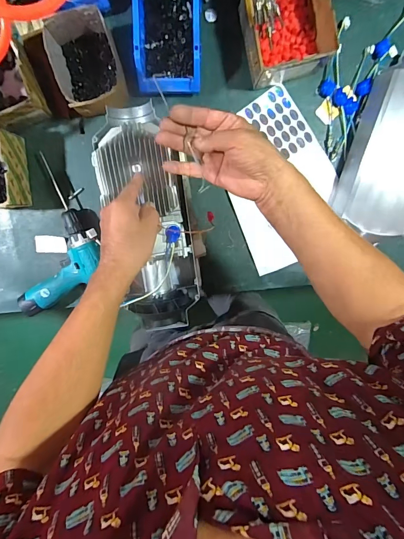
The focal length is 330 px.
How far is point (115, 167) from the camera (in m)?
0.522
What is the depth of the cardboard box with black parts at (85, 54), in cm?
61.1
